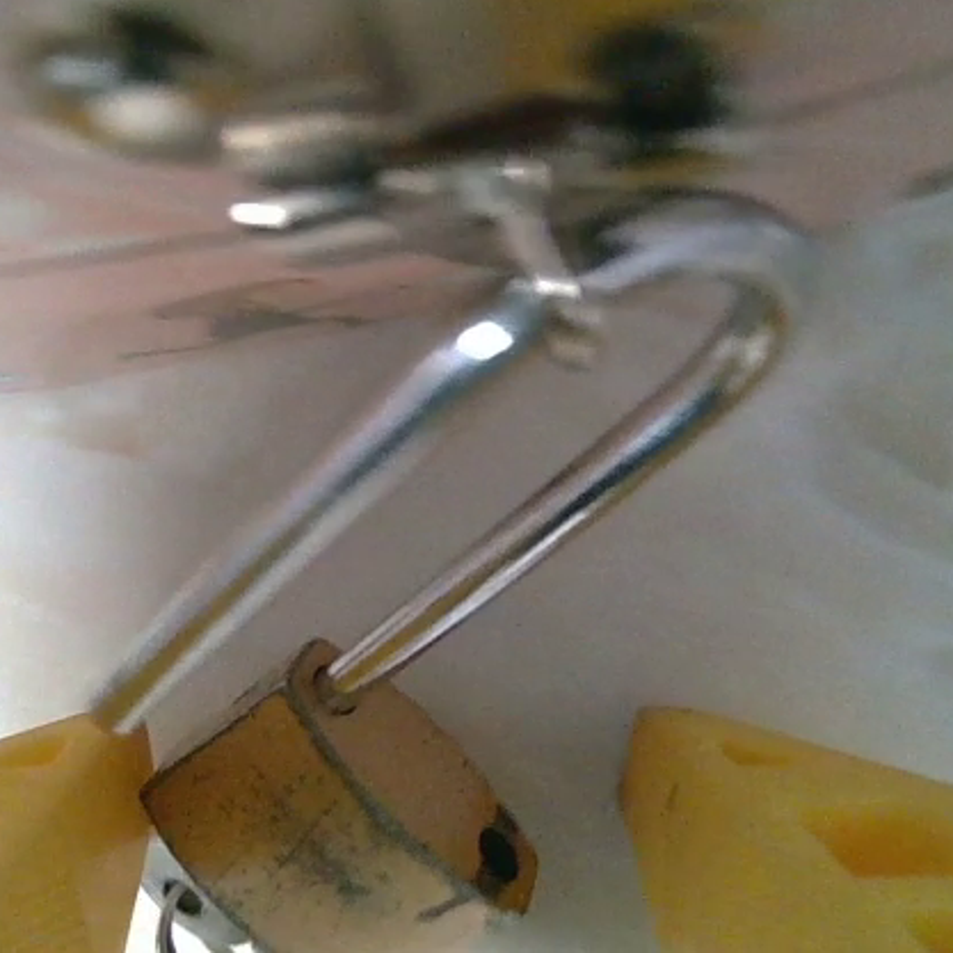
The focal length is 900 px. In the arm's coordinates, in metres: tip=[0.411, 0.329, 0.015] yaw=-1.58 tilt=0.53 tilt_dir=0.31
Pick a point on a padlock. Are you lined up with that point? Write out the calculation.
Padlock: at (337, 828)
Going straight down, the gripper lands at: (401, 753)
Gap right in the image ~ -0.003 m
Gap up in the image ~ -0.002 m
Image right, in the arm's axes = (cos(yaw), sin(yaw)) = (cos(-1.58), sin(-1.58)) = (-0.009, -1.000)
Image up, in the arm's axes = (-sin(yaw), cos(yaw)) = (1.000, -0.009)
Move = gap right * image right + gap up * image up = -0.003 * (-0.009, -1.000) + (-0.002) * (1.000, -0.009) = (-0.002, 0.003) m
New position = tip + move = (0.411, 0.329) + (-0.002, 0.003) = (0.409, 0.332) m
Length of the move = sqrt((-0.002)**2 + 0.003**2) = 0.004 m
Lined up (within 0.02 m)? 0.004 < 0.02, so yes
